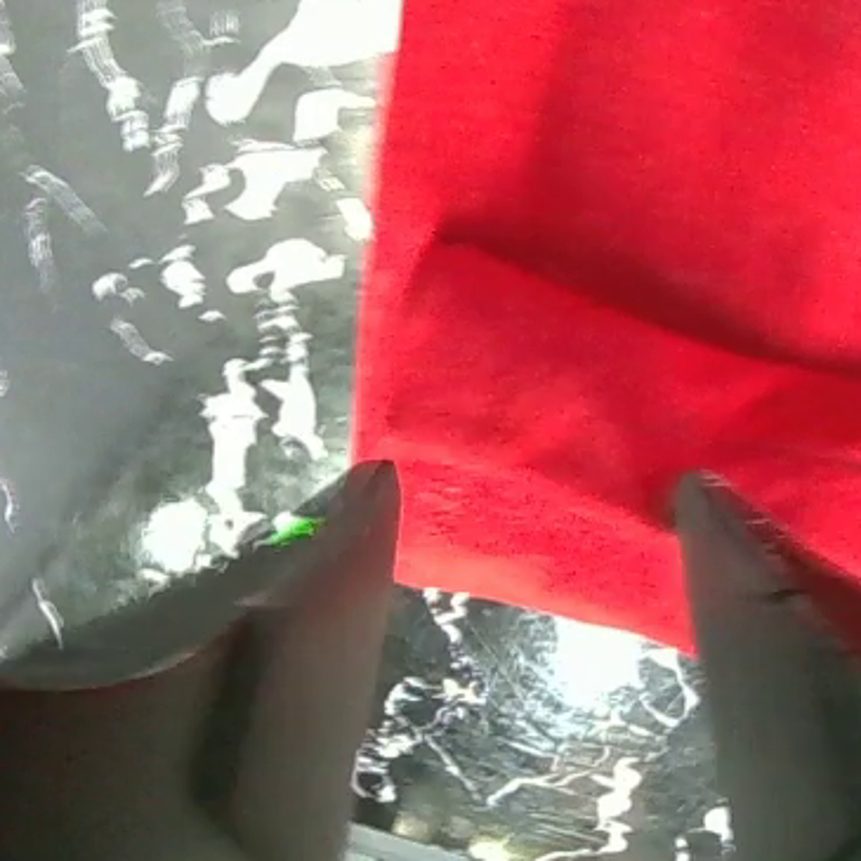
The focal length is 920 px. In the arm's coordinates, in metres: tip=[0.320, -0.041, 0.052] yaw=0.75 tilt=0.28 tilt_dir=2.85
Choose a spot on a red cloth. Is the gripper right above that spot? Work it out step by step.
Red cloth: at (840, 159)
Where the gripper would land: (562, 378)
Gap right in the picture ≈ 0.044 m
Gap up in the picture ≈ 0.044 m
Picture right, in the arm's axes = (cos(yaw), sin(yaw)) = (cos(0.75), sin(0.75)) = (0.732, 0.682)
Picture up, in the arm's axes = (-sin(yaw), cos(yaw)) = (-0.682, 0.732)
Move = gap right × picture right + gap up × picture up = 0.044 × (0.732, 0.682) + 0.044 × (-0.682, 0.732) = (0.002, 0.062) m
New position = tip + move = (0.320, -0.041) + (0.002, 0.062) = (0.322, 0.021) m
Length of the move = √(0.002² + 0.062²) = 0.062 m
Lined up (within 0.02 m)? 0.062 ≥ 0.02, so no
